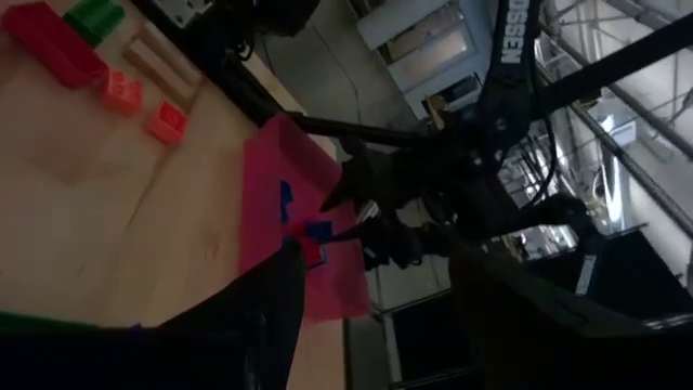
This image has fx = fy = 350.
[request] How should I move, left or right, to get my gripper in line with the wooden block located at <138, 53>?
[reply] left
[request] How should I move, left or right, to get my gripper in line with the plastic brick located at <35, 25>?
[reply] left
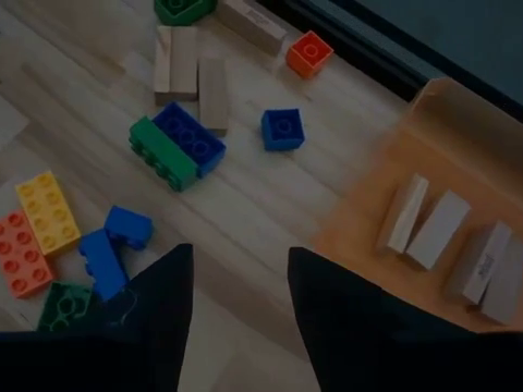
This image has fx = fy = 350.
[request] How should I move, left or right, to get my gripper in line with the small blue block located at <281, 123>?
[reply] right
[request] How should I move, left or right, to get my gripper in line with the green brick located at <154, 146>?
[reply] left
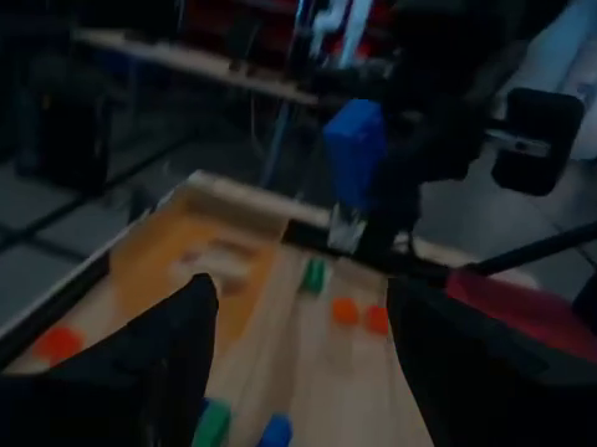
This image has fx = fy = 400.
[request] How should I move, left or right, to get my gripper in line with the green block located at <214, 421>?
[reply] left
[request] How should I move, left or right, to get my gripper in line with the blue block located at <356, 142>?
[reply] right
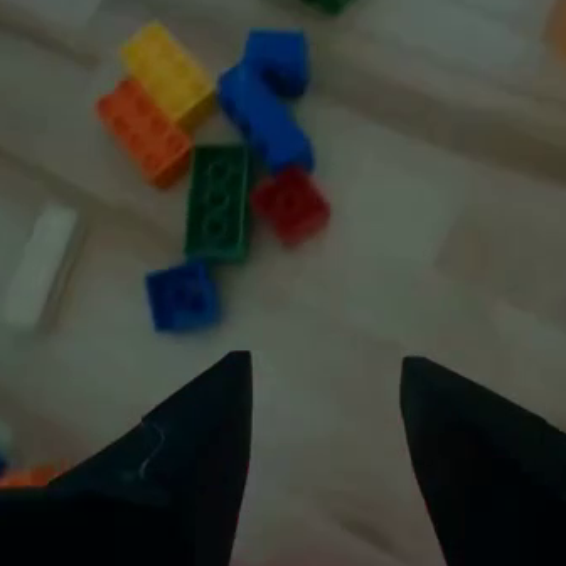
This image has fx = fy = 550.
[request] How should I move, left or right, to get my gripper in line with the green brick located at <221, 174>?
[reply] left
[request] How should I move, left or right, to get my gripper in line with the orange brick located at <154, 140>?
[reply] left
